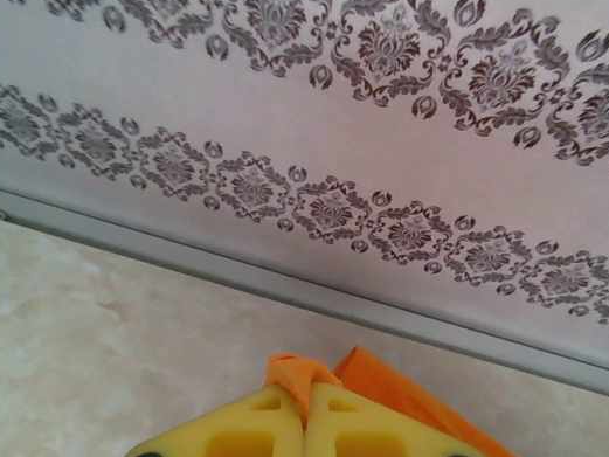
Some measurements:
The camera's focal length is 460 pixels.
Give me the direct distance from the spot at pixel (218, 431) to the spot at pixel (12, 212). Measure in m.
0.394 m
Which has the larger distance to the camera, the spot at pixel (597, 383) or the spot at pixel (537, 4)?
the spot at pixel (597, 383)
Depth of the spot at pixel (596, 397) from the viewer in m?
0.360 m
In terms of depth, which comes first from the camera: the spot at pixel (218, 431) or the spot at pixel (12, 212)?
the spot at pixel (218, 431)
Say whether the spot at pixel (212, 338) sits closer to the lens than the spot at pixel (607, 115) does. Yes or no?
no
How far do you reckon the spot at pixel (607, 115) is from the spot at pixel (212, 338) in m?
0.281 m
